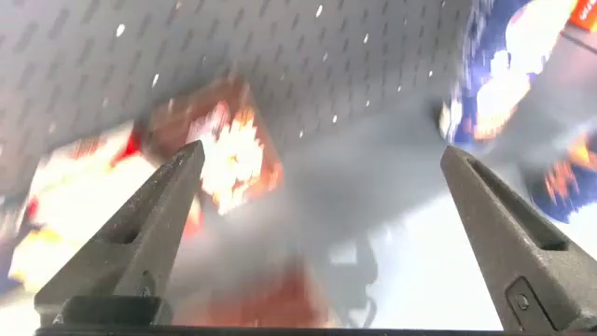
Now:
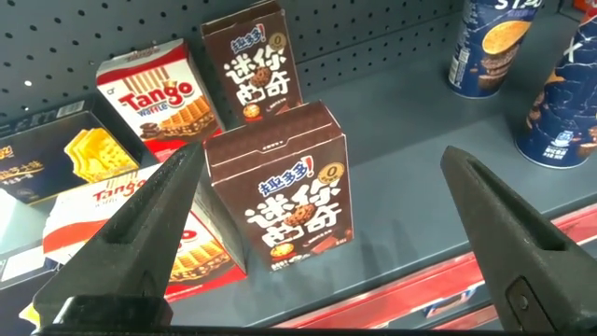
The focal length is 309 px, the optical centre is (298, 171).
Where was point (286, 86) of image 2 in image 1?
[261, 153]
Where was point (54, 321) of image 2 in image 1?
on the gripper
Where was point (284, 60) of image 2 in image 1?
[255, 128]
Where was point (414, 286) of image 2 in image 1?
out of view
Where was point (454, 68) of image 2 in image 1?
[446, 115]
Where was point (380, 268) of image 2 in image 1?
out of view
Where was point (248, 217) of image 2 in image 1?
out of view
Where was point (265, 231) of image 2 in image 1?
out of view
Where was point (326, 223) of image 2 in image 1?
out of view
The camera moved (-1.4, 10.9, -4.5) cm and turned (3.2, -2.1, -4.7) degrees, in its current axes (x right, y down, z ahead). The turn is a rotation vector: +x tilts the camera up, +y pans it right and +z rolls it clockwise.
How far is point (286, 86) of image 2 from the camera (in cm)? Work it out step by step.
Match in image 1: (261, 153)
Lens distortion: small
Corrected for the turn = (261, 153) rotated by (-3.2, 2.1, 4.7) degrees = (273, 168)
Shift in y = 168 - 86 = 82 px
Pixels from centre = 168 - 171 = -3 px
Depth = (focal length * move down - pixels from centre * move ahead) / shift = (309 * 10.9 - (-3) * (-4.5)) / 82 = (3368.1 - 13.5) / 82 = 3354.6 / 82 = 40.9 cm
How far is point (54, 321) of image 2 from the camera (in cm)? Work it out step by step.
Match in image 1: it moves with the camera, so can't triangulate
Depth: about 6.0 cm
